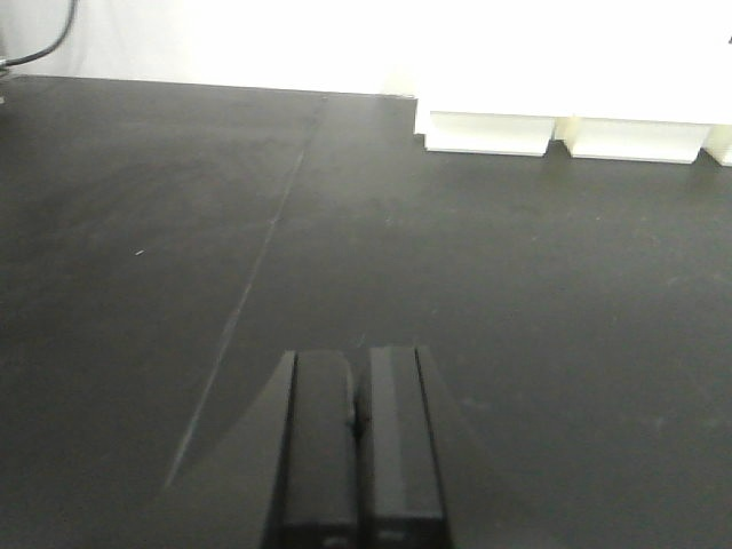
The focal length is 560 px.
<question>Is the distance from the camera to pixel 130,504 greater than the distance to pixel 299,246? (Y/N)</question>
<answer>N</answer>
<question>Which object, pixel 416,140 or pixel 26,276, has more distance to the camera?</question>
<answer>pixel 416,140</answer>
<question>Which is nearer to us in this shot, pixel 419,447 or pixel 280,159?</question>
<answer>pixel 419,447</answer>
<question>I want to know how far pixel 714,281 is from the camera. Give it in millimeters.</question>
<answer>426 millimetres</answer>
